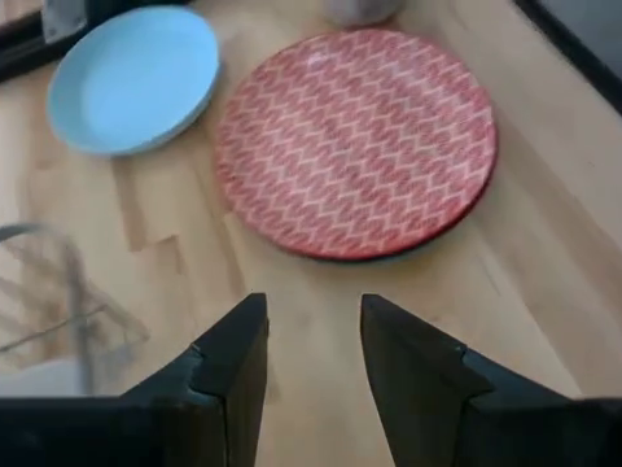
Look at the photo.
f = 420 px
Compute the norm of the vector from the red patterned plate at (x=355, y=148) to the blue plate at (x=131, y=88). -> 246mm.
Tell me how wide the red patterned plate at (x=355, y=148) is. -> 206mm.
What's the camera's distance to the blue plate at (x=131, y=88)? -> 427mm.
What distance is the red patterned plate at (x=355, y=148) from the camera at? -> 327mm.
